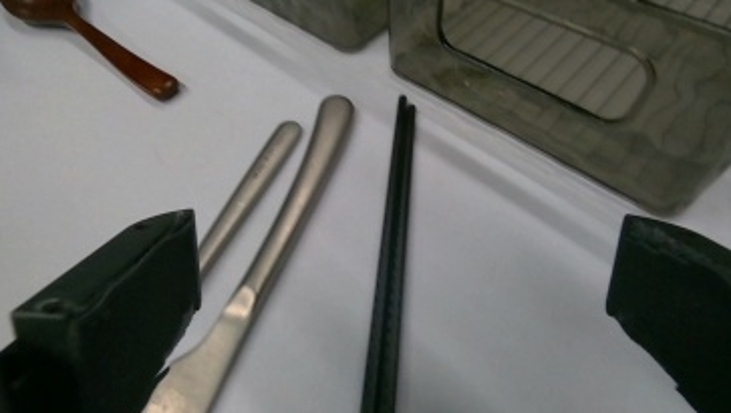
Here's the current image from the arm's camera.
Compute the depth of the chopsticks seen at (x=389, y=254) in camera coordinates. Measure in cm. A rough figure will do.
Its depth is about 17 cm.

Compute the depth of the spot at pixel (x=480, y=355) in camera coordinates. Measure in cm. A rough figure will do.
Its depth is about 15 cm.

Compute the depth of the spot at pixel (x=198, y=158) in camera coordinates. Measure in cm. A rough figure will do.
Its depth is about 21 cm.

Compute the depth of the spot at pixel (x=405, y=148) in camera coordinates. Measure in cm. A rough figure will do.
Its depth is about 20 cm.

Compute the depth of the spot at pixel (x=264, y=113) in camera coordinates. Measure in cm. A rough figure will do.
Its depth is about 22 cm.

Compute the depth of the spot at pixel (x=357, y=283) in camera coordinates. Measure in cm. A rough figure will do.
Its depth is about 17 cm.

